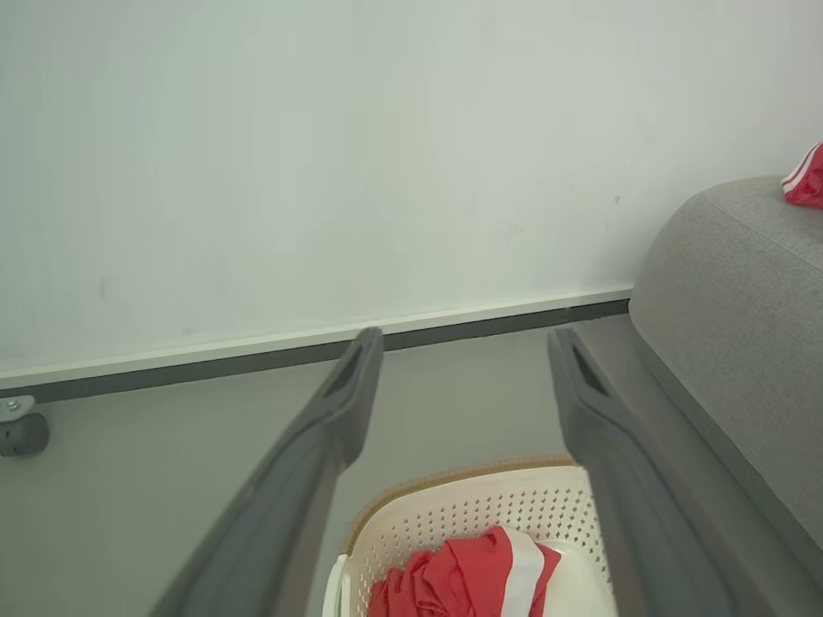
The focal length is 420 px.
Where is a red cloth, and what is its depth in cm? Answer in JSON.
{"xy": [451, 581], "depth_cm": 41.9}
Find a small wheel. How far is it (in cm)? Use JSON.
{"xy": [21, 438], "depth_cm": 52.6}
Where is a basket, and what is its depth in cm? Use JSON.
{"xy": [527, 495], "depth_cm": 45.8}
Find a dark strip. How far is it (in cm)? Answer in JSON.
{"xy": [165, 375], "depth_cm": 65.1}
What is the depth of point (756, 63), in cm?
60.3
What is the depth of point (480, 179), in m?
0.603
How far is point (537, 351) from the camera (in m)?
0.769
